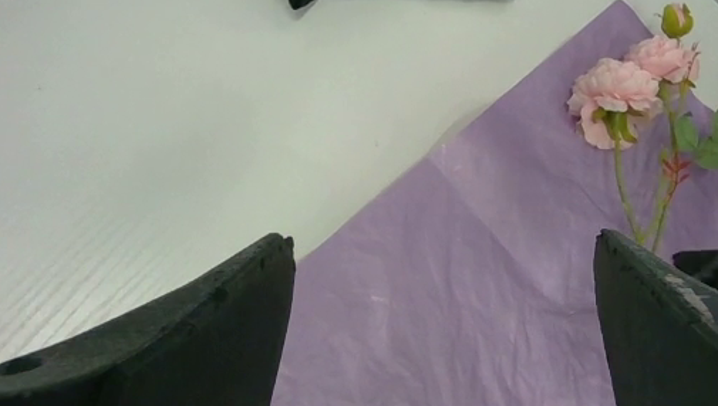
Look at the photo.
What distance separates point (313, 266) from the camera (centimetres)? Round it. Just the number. 41
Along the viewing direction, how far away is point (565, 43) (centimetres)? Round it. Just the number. 52
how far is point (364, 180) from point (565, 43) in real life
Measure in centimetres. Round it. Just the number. 24
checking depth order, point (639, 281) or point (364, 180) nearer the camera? point (639, 281)
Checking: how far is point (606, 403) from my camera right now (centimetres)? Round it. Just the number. 44
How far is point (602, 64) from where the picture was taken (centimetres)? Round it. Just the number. 48
